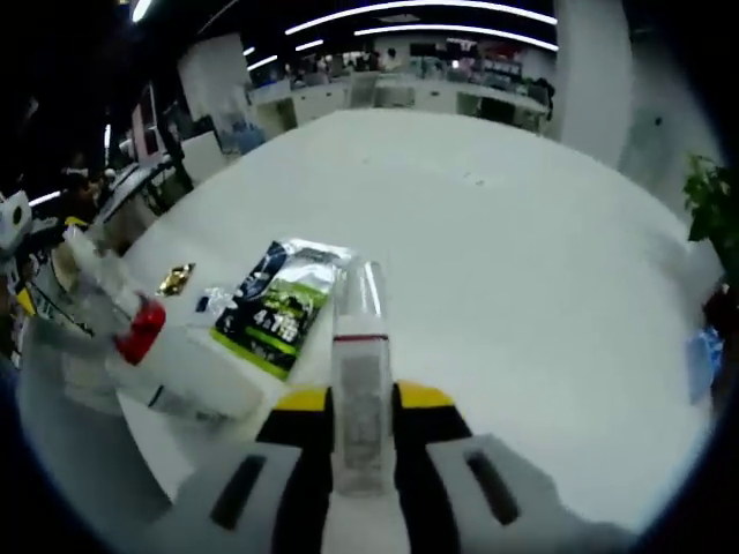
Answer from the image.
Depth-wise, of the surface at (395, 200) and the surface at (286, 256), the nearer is the surface at (286, 256).
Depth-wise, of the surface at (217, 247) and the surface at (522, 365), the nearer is the surface at (522, 365).
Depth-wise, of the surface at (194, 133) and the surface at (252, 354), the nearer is the surface at (252, 354).
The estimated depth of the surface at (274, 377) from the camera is 7 inches.
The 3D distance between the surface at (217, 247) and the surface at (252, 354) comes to 8 inches.
